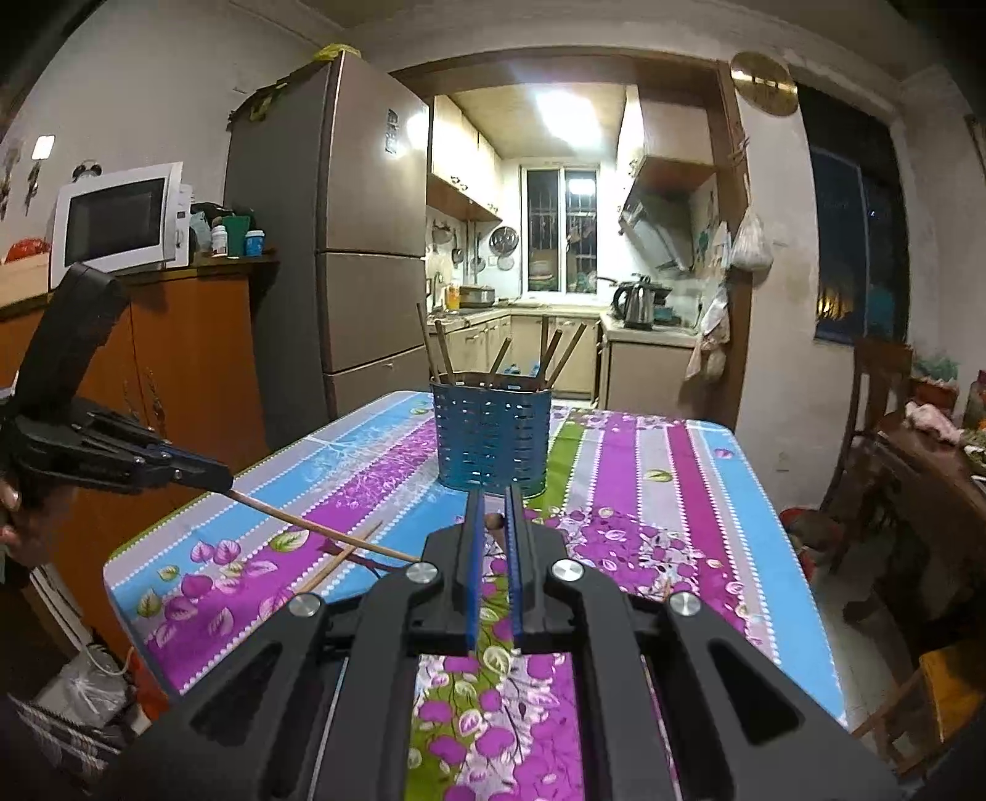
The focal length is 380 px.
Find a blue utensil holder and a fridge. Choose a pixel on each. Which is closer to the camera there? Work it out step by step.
Blue utensil holder: pixel (491, 429), depth ≈ 45.6 cm
Fridge: pixel (330, 174), depth ≈ 84.4 cm
Compare the depths: 45.6 < 84.4
Closer: blue utensil holder
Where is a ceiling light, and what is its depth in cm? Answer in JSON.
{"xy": [570, 117], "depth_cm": 221.5}
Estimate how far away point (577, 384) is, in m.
3.319
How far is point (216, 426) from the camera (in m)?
0.865
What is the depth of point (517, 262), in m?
3.531
